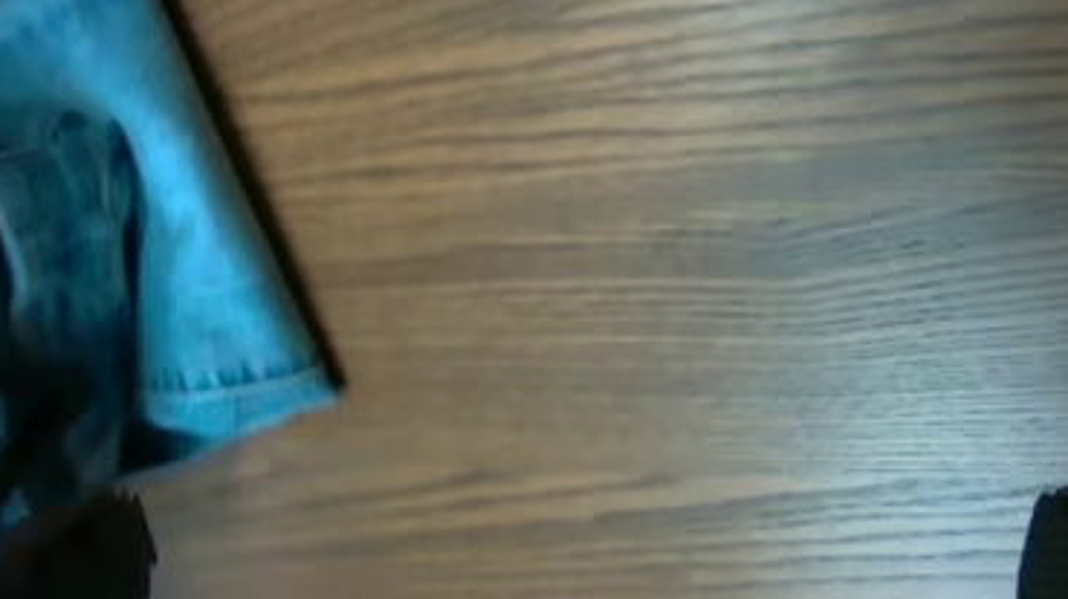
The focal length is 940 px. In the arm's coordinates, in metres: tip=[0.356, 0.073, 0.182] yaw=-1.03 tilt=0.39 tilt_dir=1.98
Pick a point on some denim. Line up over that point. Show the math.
Denim: pixel (44, 227)
Going straight down, the gripper lands at: (846, 82)
Error right in the image ≈ -0.252 m
Error up in the image ≈ -0.064 m
Image right, in the arm's axes = (cos(yaw), sin(yaw)) = (cos(-1.03), sin(-1.03)) = (0.515, -0.857)
Image up, in the arm's axes = (-sin(yaw), cos(yaw)) = (0.857, 0.515)
Move = error right · image right + error up · image up = -0.252 · (0.515, -0.857) + (-0.064) · (0.857, 0.515) = (-0.185, 0.183) m
Target = tip + move = (0.356, 0.073) + (-0.185, 0.183) = (0.171, 0.256) m
Length of the move = √((-0.185)² + 0.183²) = 0.260 m
Already lined up (within 0.02 m)? 0.260 ≥ 0.02, so no
